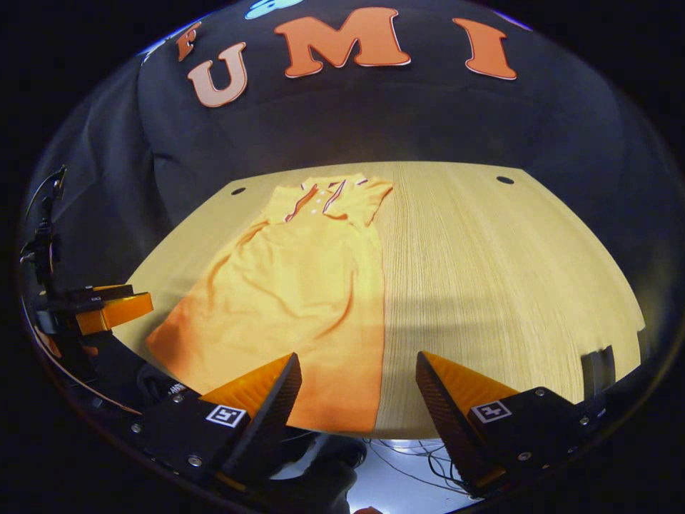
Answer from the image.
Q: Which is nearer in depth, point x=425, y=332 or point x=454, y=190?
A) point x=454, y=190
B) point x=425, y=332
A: B)
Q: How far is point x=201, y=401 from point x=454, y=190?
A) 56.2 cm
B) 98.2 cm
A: A)
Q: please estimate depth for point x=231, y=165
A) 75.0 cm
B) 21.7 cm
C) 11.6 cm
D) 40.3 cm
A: A)
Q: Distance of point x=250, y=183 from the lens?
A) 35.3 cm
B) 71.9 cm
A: B)
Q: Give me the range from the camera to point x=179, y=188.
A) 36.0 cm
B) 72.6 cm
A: B)
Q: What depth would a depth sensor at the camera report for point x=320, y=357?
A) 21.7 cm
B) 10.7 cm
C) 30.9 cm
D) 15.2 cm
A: A)
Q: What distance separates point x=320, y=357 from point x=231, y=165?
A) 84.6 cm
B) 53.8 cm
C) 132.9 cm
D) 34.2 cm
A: A)
